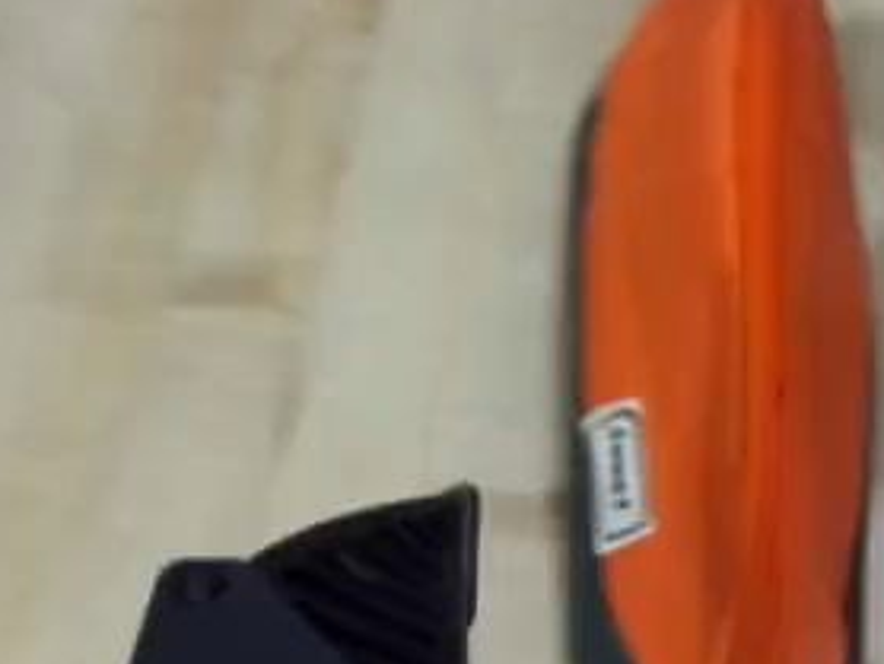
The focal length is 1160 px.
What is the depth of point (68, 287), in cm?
35.7
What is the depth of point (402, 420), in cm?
34.3
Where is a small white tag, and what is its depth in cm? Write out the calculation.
Position in the image: (618, 478)
Opposite edges: (610, 406), (623, 548)
Size in the image = √((623 − 610)² + (548 − 406)²) = 143 px
Real size ≈ 3.6 cm
Distance from the camera = focal length × real size / size in the image = 1160 × 3.6 / 143 = 29.2 cm
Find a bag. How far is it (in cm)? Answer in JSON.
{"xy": [732, 351], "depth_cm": 25.8}
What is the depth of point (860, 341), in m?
0.294
